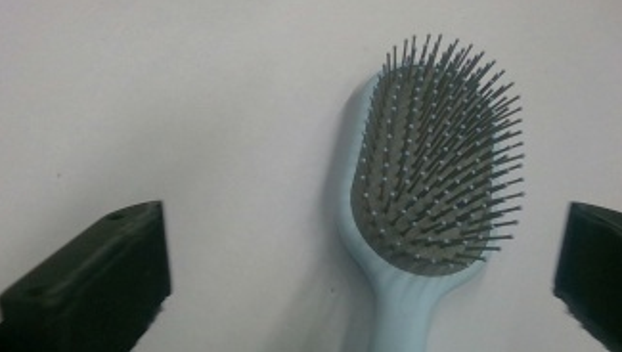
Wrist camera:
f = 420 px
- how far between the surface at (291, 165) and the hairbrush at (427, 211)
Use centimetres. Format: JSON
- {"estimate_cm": 6.5}
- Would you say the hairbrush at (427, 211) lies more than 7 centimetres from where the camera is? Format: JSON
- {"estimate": true}
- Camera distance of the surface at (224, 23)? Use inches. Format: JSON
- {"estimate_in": 9.0}
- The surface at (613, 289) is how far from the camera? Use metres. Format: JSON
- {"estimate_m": 0.074}
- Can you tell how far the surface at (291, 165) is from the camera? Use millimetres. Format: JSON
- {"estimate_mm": 195}
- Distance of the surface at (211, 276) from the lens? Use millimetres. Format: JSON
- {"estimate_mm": 168}
